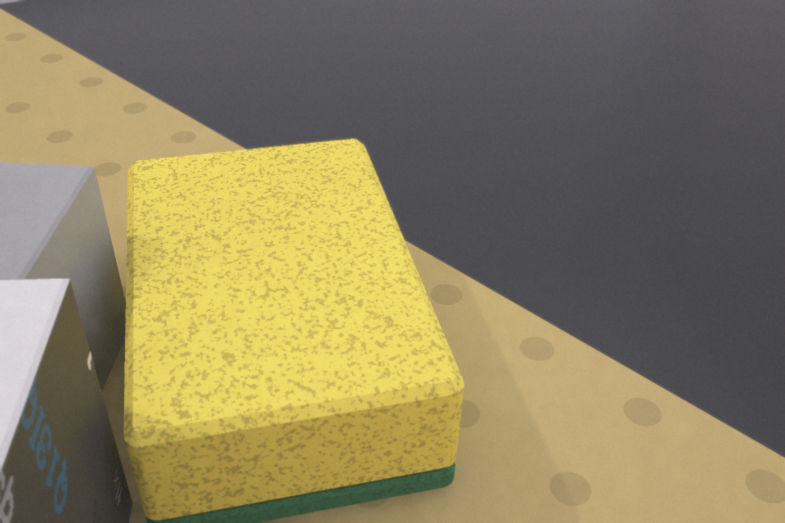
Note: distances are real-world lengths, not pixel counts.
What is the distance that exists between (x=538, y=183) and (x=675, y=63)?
880 mm

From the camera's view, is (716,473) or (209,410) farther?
(716,473)

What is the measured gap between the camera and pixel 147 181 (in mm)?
222

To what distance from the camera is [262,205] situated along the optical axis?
0.703 feet

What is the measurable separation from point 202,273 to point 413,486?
68mm

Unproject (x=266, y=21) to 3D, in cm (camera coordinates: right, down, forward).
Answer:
(-41.9, -80.1, 277.2)

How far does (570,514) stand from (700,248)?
1765mm

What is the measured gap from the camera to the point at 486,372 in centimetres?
21.5

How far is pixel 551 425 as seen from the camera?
0.20 metres

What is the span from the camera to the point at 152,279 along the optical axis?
0.19 m

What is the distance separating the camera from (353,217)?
21.1 centimetres

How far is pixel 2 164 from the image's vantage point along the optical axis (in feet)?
0.63

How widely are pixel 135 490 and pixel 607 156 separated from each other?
6.761 ft

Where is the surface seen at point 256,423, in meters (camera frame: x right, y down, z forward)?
(-0.026, 0.031, 0.159)

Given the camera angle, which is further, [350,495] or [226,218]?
[226,218]

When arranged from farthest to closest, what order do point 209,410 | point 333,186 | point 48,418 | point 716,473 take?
1. point 333,186
2. point 716,473
3. point 209,410
4. point 48,418

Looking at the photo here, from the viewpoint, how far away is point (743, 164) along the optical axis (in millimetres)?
2109

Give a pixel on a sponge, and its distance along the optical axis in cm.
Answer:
(278,339), 17.5 cm
